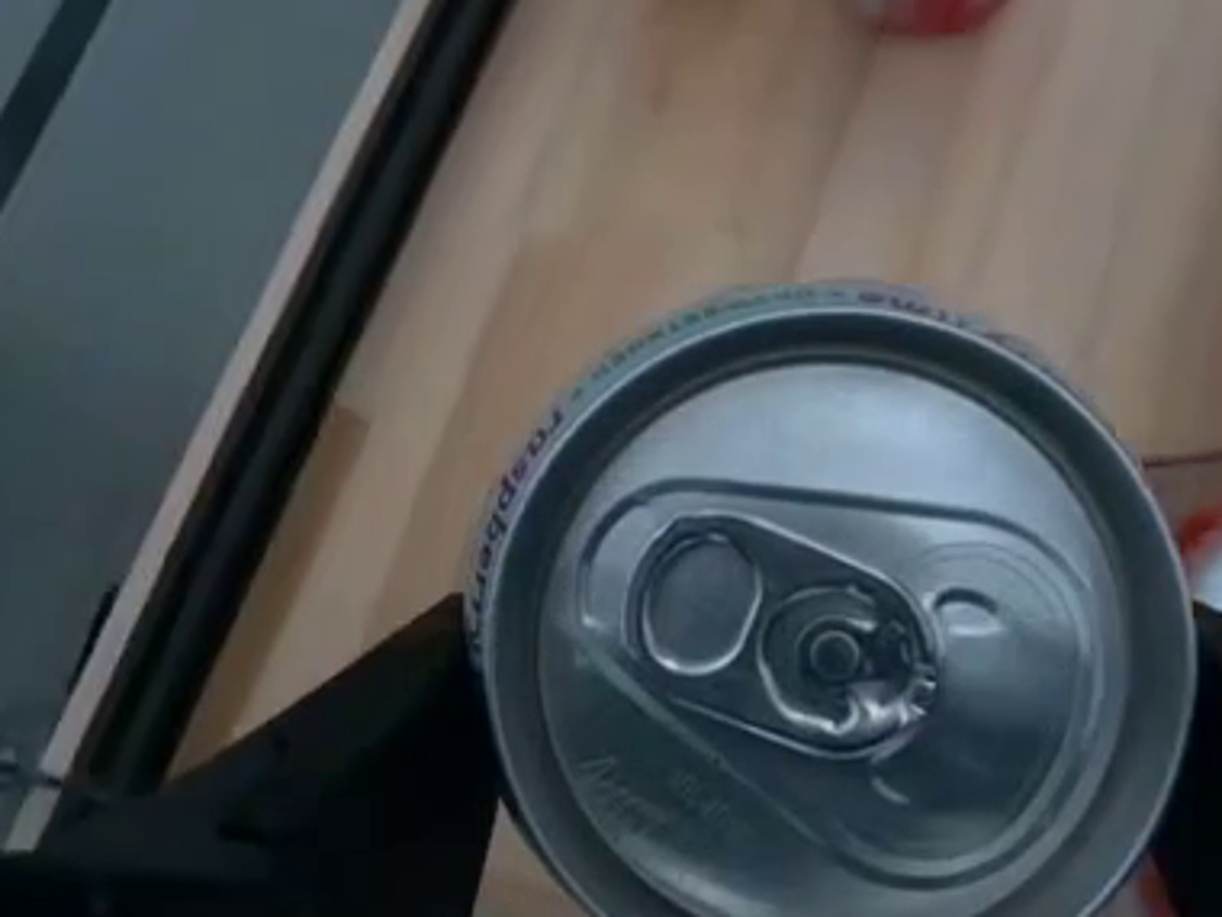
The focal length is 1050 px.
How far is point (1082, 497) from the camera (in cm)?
8.4
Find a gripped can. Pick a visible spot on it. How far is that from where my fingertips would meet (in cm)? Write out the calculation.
Where the fingertips would meet: at (782, 642), depth ≈ 11.0 cm
Gripped can: at (831, 612), depth ≈ 8.5 cm
Ahead = object depth - fingertip depth = 8.5 - 11.0 = -2.5 cm
Right of the fingertips ≈ 0.2 cm
Down from the fingertips ≈ -0.7 cm
Straight-line distance = √(ahead² + right² + down²) = √((-2.5)² + 0.2² + (-0.7)²) = 2.6 cm
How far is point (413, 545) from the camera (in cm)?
33.0
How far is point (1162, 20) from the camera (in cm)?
34.5
